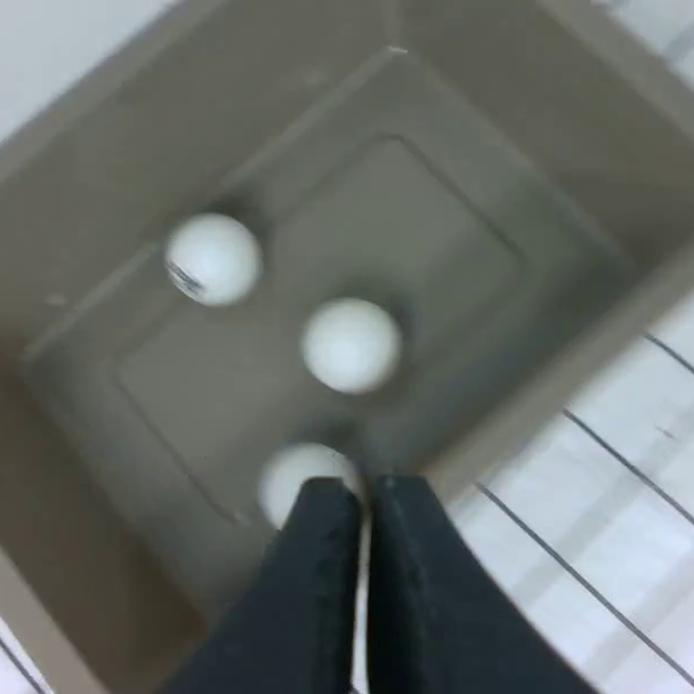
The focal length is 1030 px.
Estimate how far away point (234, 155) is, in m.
0.48
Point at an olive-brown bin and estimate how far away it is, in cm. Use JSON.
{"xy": [574, 159], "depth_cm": 44.0}
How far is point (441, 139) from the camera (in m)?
0.48
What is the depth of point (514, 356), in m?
0.45
